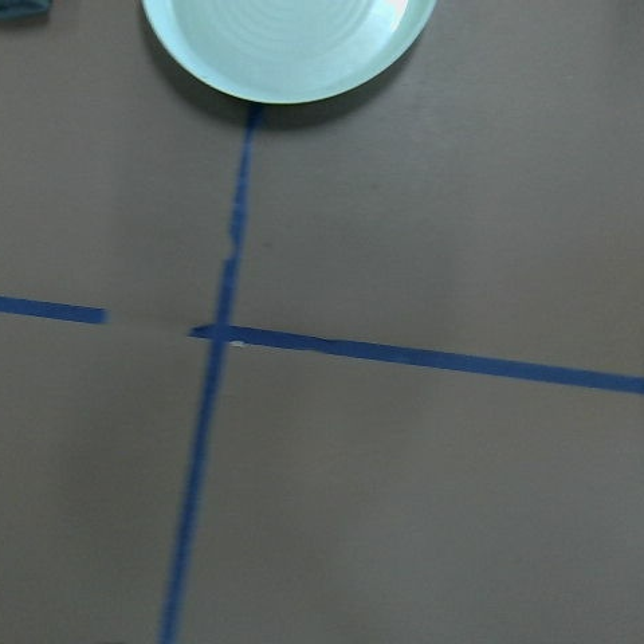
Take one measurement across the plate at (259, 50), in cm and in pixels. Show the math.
Real span ~ 14.3 cm
Edge pixels: (169, 51), (404, 51)
Span in the image = 404 - 169 = 235 px
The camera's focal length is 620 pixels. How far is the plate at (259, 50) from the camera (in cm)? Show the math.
Distance = focal length * real span / span in the image = 620 * 14.3 / 235 = 37.7 cm
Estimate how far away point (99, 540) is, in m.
0.376
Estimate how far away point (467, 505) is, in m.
0.364
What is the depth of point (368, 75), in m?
0.373
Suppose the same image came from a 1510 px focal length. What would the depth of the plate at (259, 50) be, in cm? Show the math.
Distance = focal length * real span / span in the image = 1510 * 14.3 / 235 = 91.9 cm
